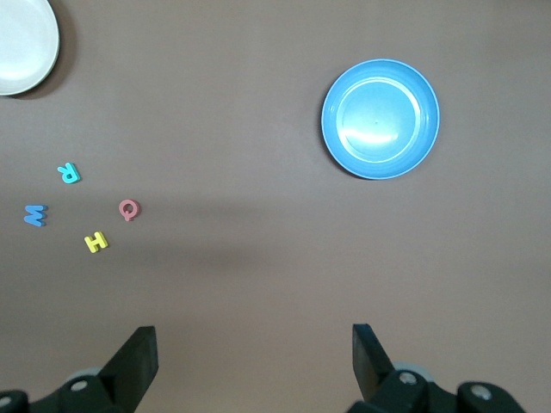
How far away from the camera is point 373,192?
0.590m

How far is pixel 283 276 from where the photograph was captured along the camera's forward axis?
608 millimetres

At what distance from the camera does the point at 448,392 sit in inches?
4.15

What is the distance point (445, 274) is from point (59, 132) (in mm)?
736

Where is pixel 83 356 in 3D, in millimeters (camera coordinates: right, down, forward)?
(-370, 284, 628)

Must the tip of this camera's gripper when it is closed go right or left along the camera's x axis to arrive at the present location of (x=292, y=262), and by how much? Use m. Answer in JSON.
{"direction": "right", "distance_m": 0.038}

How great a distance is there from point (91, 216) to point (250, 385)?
43.4cm

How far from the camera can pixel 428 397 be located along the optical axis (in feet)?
0.318

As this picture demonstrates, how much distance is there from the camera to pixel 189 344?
62.4 centimetres

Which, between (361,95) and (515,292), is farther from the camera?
(515,292)

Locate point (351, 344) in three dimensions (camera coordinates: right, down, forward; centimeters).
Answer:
(13.9, 25.7, 62.2)

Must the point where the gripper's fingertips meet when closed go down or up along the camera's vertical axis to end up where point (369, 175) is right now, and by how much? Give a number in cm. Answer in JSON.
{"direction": "up", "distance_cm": 11.6}

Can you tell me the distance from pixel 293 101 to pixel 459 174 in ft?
1.050

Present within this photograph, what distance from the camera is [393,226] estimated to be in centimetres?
59.6

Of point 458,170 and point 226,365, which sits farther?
point 226,365

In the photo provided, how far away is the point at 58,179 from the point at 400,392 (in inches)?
26.04

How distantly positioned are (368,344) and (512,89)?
0.631 meters

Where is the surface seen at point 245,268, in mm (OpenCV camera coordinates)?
(-57, 111, 606)

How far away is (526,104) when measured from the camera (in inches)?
22.48

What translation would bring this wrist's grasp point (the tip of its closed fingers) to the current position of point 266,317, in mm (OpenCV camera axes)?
(-9, 144, 453)

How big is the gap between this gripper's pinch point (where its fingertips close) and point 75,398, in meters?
0.083

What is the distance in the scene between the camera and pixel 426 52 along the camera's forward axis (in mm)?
563

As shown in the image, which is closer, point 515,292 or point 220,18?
point 220,18

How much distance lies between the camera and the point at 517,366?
2.048ft

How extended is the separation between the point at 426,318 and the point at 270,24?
594 millimetres
